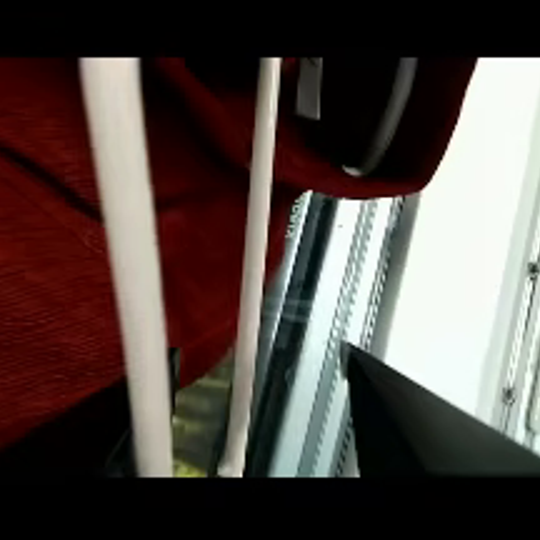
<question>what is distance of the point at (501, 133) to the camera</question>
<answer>about 33.7cm</answer>
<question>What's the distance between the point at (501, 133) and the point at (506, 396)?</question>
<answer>about 14.4cm</answer>
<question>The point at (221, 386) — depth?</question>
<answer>about 28.8cm</answer>
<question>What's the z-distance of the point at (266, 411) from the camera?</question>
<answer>about 29.3cm</answer>
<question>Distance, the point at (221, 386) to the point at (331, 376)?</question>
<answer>about 5.6cm</answer>
